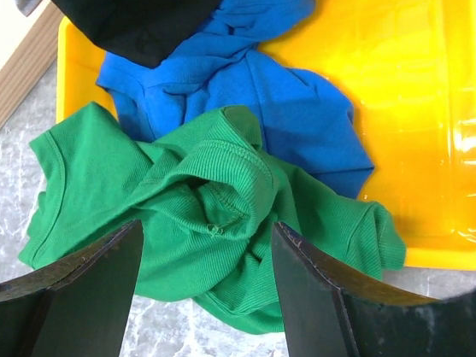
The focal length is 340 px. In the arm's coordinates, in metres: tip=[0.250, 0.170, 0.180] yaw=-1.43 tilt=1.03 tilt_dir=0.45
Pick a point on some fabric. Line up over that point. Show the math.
Fabric: at (207, 193)
Spot straight below the gripper: (247, 224)
Offset right in the image ≈ -0.041 m
Offset up in the image ≈ 0.021 m
Image right, in the arm's axes = (cos(yaw), sin(yaw)) = (cos(-1.43), sin(-1.43)) = (0.140, -0.990)
Image up, in the arm's axes = (-sin(yaw), cos(yaw)) = (0.990, 0.140)
Move = offset right · image right + offset up · image up = -0.041 · (0.140, -0.990) + 0.021 · (0.990, 0.140) = (0.015, 0.044) m
Target = tip + move = (0.250, 0.170) + (0.015, 0.044) = (0.265, 0.214) m
Distance to move = √(0.015² + 0.044²) = 0.046 m
Lined up before the move (within 0.02 m)? 0.046 ≥ 0.02, so no
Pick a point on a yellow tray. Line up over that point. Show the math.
Yellow tray: at (399, 47)
Spot straight below the gripper: (247, 224)
Offset right in the image ≈ 0.085 m
Offset up in the image ≈ 0.141 m
Image right, in the arm's axes = (cos(yaw), sin(yaw)) = (cos(-1.43), sin(-1.43)) = (0.140, -0.990)
Image up, in the arm's axes = (-sin(yaw), cos(yaw)) = (0.990, 0.140)
Move = offset right · image right + offset up · image up = 0.085 · (0.140, -0.990) + 0.141 · (0.990, 0.140) = (0.151, -0.064) m
Target = tip + move = (0.250, 0.170) + (0.151, -0.064) = (0.401, 0.106) m
Distance to move = √(0.151² + (-0.064)²) = 0.164 m
Lined up before the move (within 0.02 m)? 0.164 ≥ 0.02, so no
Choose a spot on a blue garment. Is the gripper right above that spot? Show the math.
Blue garment: at (216, 69)
Spot straight below the gripper: (247, 224)
Offset right in the image ≈ -0.067 m
Offset up in the image ≈ 0.141 m
Image right, in the arm's axes = (cos(yaw), sin(yaw)) = (cos(-1.43), sin(-1.43)) = (0.140, -0.990)
Image up, in the arm's axes = (-sin(yaw), cos(yaw)) = (0.990, 0.140)
Move = offset right · image right + offset up · image up = -0.067 · (0.140, -0.990) + 0.141 · (0.990, 0.140) = (0.130, 0.086) m
Target = tip + move = (0.250, 0.170) + (0.130, 0.086) = (0.380, 0.256) m
Distance to move = √(0.130² + 0.086²) = 0.156 m
Lined up (within 0.02 m)? 0.156 ≥ 0.02, so no
